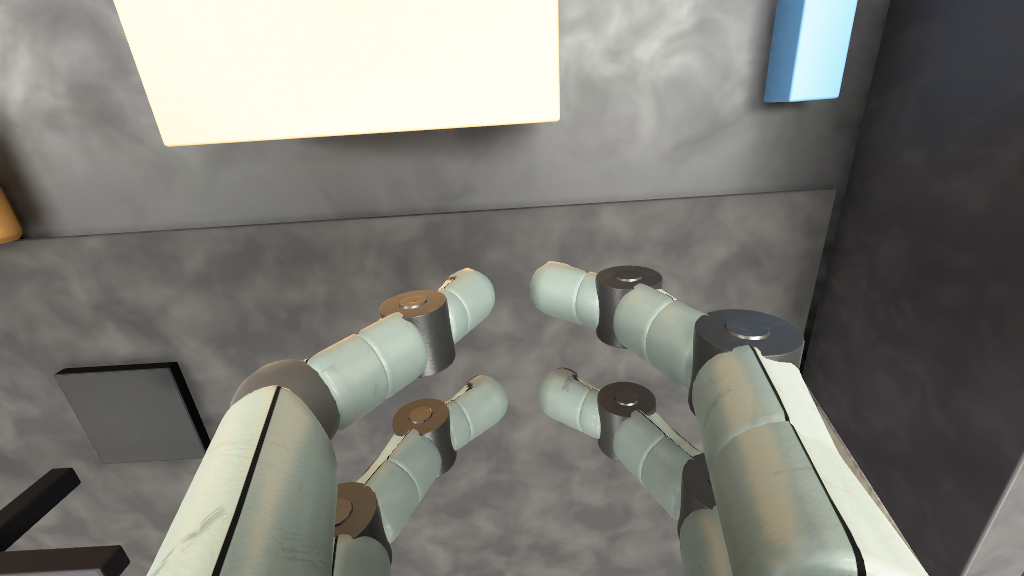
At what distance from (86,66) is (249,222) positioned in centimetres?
15.0

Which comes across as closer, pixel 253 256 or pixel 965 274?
pixel 965 274

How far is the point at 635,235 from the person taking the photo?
1.222ft

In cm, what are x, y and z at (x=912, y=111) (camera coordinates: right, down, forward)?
(27.6, -12.2, 30.0)

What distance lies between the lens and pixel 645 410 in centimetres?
11.7

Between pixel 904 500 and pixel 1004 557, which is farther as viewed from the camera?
pixel 904 500

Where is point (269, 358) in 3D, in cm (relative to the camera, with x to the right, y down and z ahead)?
(-23.1, 6.7, 41.5)

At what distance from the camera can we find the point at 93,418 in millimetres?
424

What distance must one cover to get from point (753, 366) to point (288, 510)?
0.068 meters

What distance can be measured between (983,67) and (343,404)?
38.2 cm

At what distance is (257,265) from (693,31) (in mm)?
396

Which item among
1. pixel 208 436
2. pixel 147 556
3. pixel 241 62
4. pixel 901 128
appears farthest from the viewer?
pixel 147 556

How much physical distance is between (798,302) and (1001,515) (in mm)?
187

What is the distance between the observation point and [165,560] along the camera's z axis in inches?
1.81

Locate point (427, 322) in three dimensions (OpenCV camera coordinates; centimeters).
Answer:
(-1.9, 0.8, 9.9)

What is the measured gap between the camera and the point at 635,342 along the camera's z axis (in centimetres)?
9.6

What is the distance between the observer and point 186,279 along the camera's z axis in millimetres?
382

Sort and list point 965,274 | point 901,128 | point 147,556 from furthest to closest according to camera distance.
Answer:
point 147,556 > point 901,128 > point 965,274

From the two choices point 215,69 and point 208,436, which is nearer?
point 215,69

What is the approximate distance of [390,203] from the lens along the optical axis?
36.5 centimetres

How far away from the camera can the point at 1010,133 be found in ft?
0.796

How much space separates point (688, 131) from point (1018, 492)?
0.998ft

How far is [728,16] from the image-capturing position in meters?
0.316
